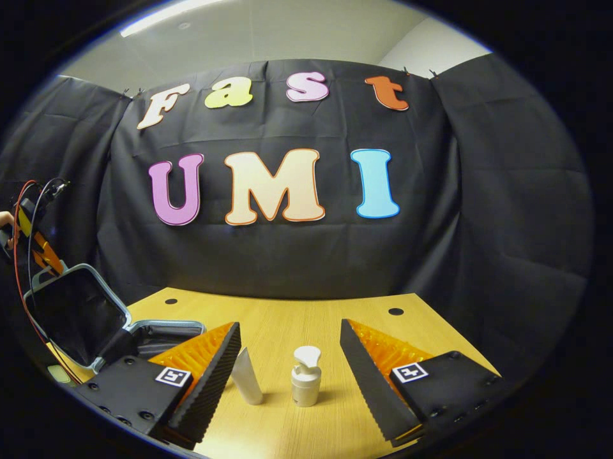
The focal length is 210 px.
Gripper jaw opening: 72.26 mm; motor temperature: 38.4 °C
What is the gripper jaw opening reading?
The gripper jaw opening reads 72.26 mm.
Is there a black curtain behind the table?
Yes, black fabric hangs behind the table.
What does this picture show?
A wide-angle view shows two gripper jaws over a wooden table with a white pump bottle, a white tube and an open dark case, in front of a black curtain with colourful letters.
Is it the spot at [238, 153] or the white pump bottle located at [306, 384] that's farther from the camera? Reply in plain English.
The spot at [238, 153] is further.
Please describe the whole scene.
A light wooden table stands in front of black curtains decorated with large, colourful letters. Two black and orange gripper jaws reach in from the bottom, with a white pump bottle and a white tube between them. On the left are an open dark case with a pale blue edge and part of another device with wires.
